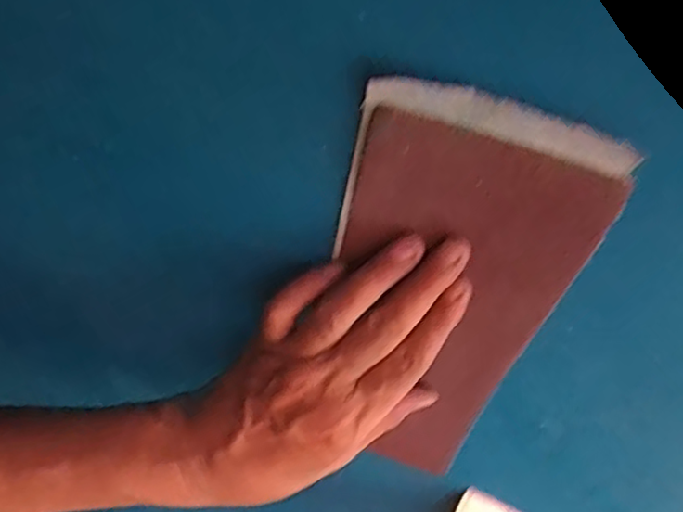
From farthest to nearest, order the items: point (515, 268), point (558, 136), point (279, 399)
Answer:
1. point (279, 399)
2. point (515, 268)
3. point (558, 136)

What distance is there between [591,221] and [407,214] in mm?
74

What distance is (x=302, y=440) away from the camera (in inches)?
11.62

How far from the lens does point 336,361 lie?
29.3 centimetres

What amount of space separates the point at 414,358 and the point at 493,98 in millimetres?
127

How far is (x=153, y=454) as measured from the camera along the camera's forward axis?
0.312 metres

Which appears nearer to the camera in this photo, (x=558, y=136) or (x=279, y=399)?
(x=558, y=136)

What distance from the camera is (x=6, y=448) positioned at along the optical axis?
0.308m

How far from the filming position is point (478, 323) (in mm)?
304

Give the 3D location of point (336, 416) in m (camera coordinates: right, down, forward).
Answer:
(-0.002, 0.075, 0.291)

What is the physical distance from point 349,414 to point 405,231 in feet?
0.291

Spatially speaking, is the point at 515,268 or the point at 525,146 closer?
the point at 525,146

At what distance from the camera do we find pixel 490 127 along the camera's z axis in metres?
0.231

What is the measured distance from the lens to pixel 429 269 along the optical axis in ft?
0.909

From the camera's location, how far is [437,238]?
27.5 cm

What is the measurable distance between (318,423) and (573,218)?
0.145 meters

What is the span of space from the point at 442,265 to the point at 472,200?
0.108ft

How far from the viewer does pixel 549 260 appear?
0.263 m

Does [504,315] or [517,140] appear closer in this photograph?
[517,140]

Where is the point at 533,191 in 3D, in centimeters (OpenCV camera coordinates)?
(7.5, -2.5, 24.6)

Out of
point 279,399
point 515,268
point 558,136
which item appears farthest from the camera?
point 279,399

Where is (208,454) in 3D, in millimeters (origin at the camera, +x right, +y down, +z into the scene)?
(-66, 98, 310)

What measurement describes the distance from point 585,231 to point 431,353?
9.0cm
